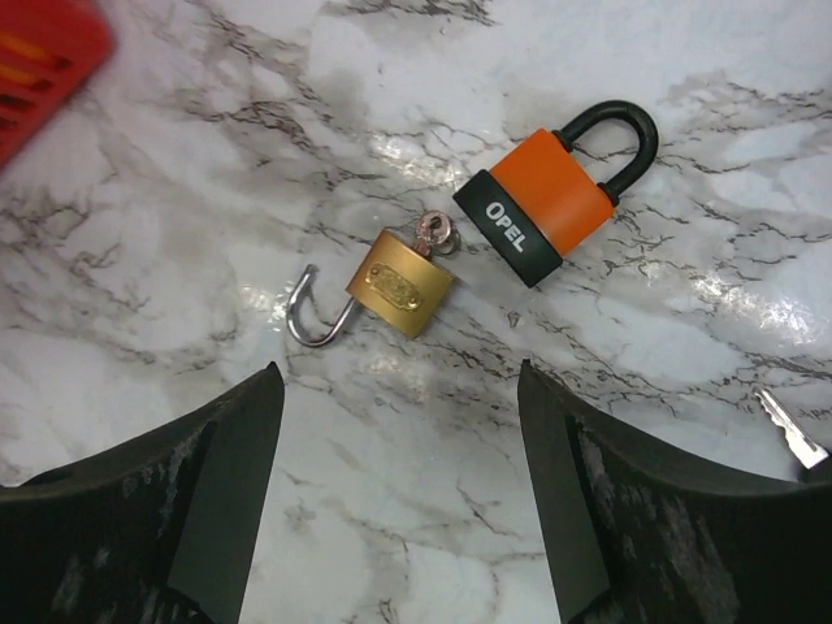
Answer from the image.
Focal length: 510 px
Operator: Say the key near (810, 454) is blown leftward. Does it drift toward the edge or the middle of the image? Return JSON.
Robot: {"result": "the middle"}
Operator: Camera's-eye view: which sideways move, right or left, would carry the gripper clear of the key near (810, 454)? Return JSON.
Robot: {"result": "left"}
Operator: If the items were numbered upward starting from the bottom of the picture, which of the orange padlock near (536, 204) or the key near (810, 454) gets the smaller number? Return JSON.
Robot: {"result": "the key"}
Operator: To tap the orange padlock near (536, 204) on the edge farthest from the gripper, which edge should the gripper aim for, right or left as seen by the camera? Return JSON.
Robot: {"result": "right"}
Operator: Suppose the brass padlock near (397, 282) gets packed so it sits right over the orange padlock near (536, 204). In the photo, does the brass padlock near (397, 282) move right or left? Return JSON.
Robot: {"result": "right"}
